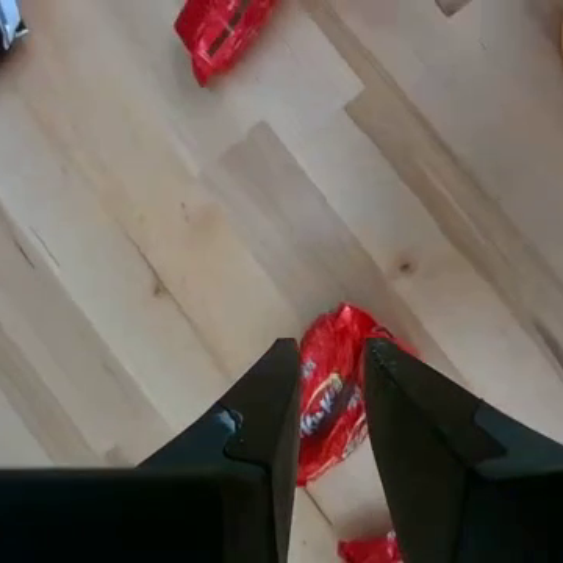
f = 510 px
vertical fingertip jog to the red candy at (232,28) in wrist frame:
up by 8 cm
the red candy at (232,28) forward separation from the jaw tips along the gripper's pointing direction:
14 cm
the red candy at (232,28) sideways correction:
left by 4 cm
